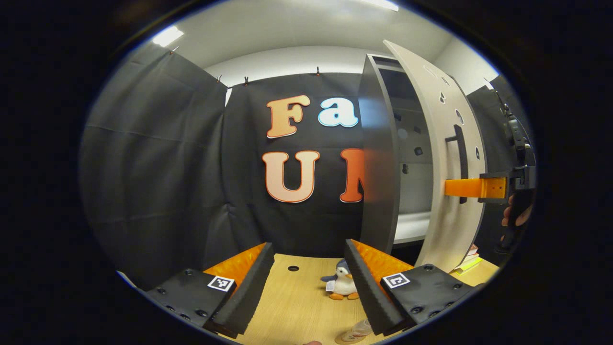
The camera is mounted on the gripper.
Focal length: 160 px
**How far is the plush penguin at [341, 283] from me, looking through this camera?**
15.5 inches.

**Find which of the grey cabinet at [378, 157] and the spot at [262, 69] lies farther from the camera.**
The spot at [262, 69].

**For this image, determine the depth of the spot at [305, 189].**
32.1 inches.

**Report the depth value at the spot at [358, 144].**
31.3 inches.

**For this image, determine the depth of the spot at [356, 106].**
32.7 inches.

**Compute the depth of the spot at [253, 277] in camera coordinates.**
3.1 inches.

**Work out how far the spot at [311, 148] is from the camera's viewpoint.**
32.9 inches.

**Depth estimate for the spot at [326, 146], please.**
32.5 inches.

